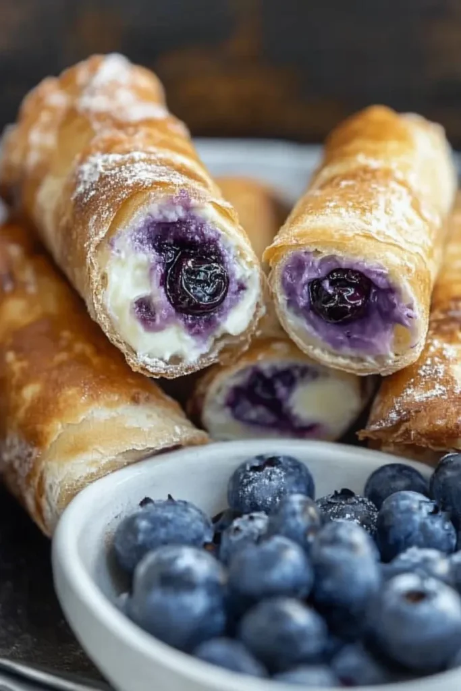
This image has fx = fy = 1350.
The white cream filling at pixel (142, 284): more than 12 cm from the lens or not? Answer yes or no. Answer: yes
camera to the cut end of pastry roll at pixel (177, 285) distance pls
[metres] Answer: The camera sees the cut end of pastry roll at pixel (177, 285) at a depth of 0.28 m.
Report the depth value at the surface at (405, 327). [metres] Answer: The surface at (405, 327) sits 0.27 m from the camera.
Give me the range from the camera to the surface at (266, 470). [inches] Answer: In this image, the depth of the surface at (266, 470) is roughly 10 in.
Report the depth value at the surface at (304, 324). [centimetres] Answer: In camera coordinates, the surface at (304, 324) has a depth of 28 cm.
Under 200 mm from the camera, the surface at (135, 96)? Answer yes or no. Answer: no
